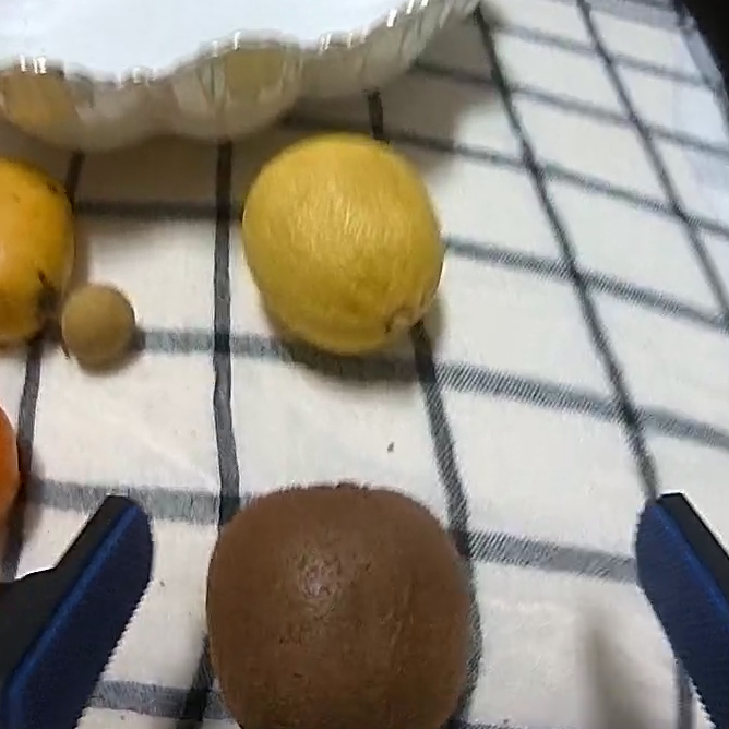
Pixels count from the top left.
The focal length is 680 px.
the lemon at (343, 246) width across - 50 mm.
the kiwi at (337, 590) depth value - 113 mm.
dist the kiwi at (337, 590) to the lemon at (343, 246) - 83 mm.
